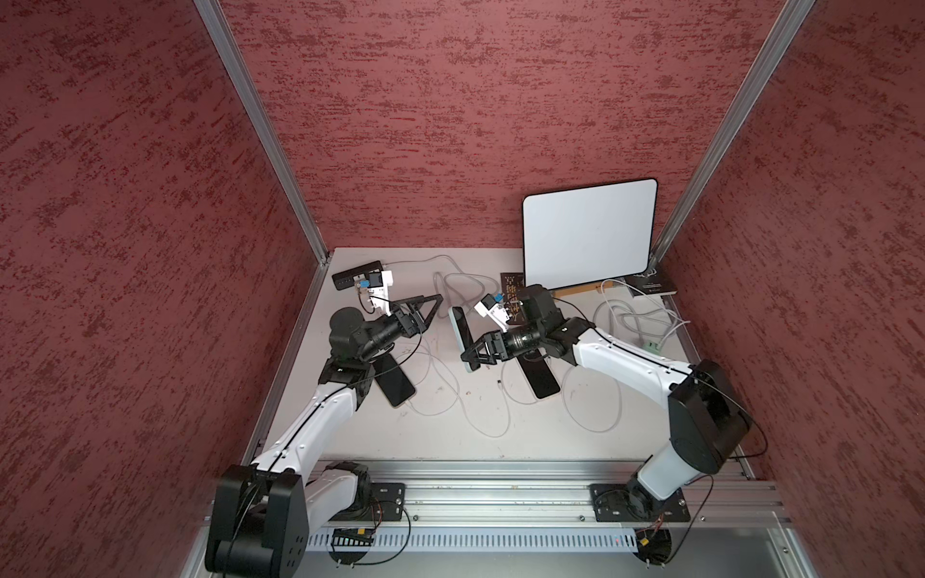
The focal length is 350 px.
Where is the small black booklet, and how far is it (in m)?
(655, 282), 1.151 m
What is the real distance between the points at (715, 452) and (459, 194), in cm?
88.1
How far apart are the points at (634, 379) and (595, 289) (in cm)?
59.9
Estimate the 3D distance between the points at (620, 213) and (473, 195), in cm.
44.5
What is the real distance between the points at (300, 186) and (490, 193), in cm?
57.9
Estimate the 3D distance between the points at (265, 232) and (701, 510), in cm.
122.0
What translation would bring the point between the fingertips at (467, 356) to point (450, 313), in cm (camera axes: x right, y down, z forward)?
-3.7, -9.7, -1.8
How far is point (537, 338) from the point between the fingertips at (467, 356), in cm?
16.7
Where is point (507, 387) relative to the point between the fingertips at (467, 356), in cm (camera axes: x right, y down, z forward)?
10.4, 11.2, 15.2
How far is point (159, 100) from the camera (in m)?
0.618
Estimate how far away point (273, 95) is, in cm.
86.1
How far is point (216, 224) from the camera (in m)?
0.758
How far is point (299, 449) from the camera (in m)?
0.460
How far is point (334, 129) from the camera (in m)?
0.927
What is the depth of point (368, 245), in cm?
124.7
